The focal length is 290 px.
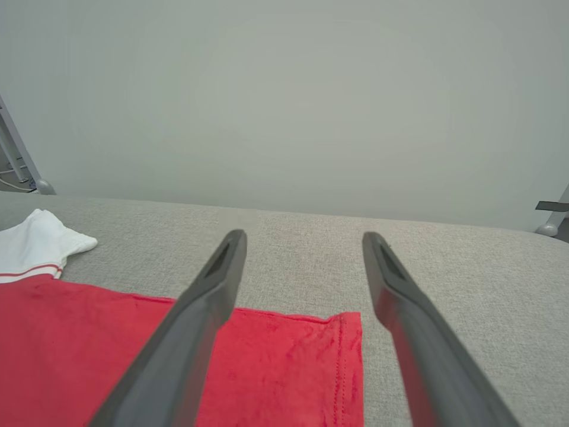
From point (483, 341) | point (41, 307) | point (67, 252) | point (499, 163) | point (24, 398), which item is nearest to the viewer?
point (24, 398)

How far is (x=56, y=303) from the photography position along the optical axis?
0.820 feet

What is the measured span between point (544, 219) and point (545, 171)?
0.117 m

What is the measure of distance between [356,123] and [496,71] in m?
0.222

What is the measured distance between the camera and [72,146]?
668 millimetres

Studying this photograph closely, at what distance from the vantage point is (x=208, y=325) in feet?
0.244

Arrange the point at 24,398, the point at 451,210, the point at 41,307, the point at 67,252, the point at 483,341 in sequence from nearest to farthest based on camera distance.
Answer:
the point at 24,398 < the point at 483,341 < the point at 41,307 < the point at 67,252 < the point at 451,210

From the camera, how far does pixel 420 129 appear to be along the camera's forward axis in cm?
49.6

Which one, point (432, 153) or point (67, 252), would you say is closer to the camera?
point (67, 252)

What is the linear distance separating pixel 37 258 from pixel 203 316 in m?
0.324

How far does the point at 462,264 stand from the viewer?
11.74 inches

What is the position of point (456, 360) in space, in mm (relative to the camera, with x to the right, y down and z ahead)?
(37, 32, 61)

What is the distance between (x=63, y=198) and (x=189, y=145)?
242mm

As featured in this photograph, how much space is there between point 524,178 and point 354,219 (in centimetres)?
37.9

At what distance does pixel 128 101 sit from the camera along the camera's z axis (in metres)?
0.574

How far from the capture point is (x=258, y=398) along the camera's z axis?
185 millimetres

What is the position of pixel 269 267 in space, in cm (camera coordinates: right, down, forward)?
(-1.5, 5.4, 29.1)

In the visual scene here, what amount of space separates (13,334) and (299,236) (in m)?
0.266

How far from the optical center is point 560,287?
0.888 ft

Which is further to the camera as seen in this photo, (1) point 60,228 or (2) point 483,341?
(1) point 60,228

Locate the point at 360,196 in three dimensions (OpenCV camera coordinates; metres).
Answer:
(0.155, -0.035, 0.589)

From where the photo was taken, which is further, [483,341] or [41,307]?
[41,307]

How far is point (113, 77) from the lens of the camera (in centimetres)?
55.2
